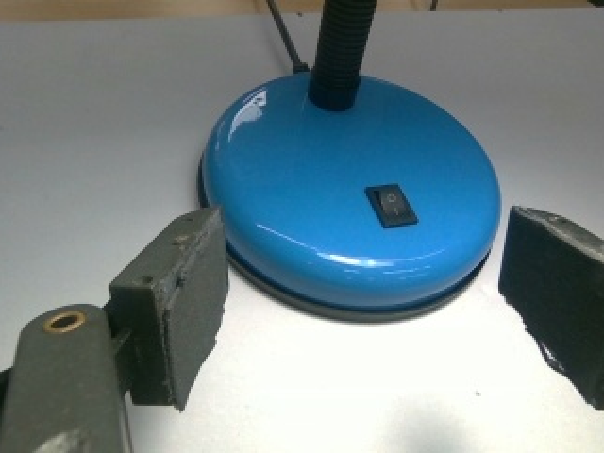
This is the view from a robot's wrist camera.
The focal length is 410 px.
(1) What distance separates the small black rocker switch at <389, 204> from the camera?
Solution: 163 millimeters
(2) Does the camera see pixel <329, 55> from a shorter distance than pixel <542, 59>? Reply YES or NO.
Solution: YES
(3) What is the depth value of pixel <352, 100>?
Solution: 200 millimeters
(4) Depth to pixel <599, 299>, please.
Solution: 68 millimeters
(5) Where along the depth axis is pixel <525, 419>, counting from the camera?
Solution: 142 millimeters
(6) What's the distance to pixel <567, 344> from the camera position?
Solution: 76 millimeters
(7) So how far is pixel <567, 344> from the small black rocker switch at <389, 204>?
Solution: 94 millimeters
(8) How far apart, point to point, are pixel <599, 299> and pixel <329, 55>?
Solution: 151 millimeters
